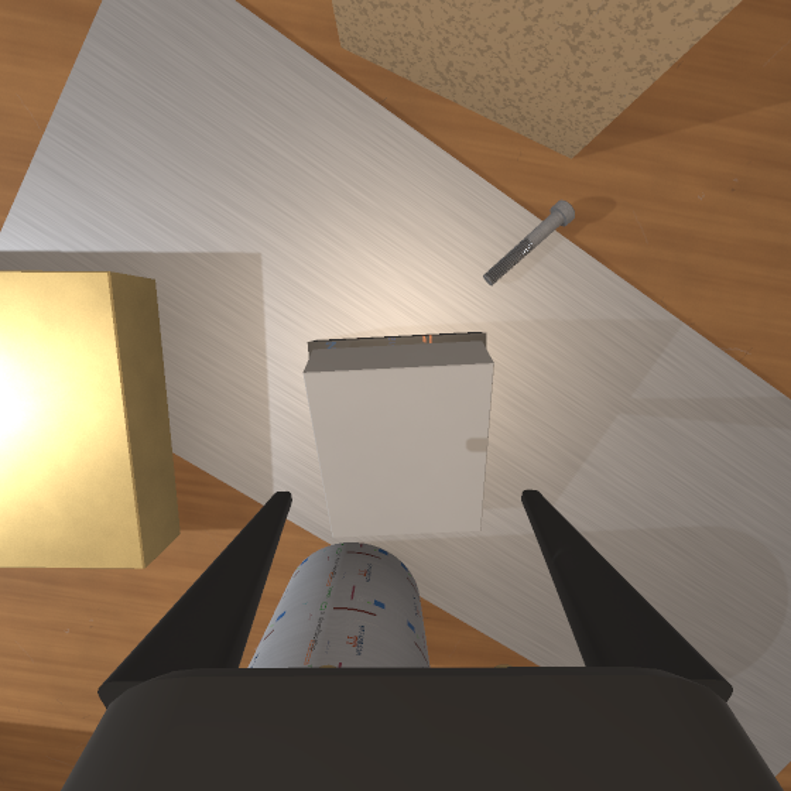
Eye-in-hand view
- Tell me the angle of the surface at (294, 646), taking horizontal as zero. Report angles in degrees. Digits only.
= 88
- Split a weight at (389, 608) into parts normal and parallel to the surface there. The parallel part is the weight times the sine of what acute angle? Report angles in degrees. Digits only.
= 88
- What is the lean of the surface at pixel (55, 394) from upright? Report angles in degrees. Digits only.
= 90
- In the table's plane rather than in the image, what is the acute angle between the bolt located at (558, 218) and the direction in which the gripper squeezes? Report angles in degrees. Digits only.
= 41
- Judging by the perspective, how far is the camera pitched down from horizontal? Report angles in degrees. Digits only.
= 80
